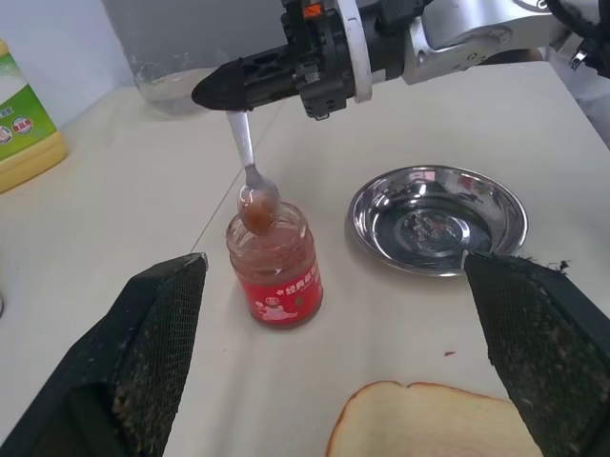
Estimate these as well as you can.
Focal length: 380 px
greater camera distance (the spoon at (250, 163), the surface at (416, 306))	The surface at (416, 306).
the surface at (268, 276) depth estimate	235 mm.
farther item, the surface at (381, 30) vs the surface at (301, 140)	The surface at (301, 140).
distance camera to the surface at (292, 78)	229 mm.
the surface at (527, 312) depth (from camera)	73 mm.
real distance the surface at (269, 68) to the spoon at (250, 163)	59 mm.
sensor-to-surface at (269, 68) distance	227 mm.
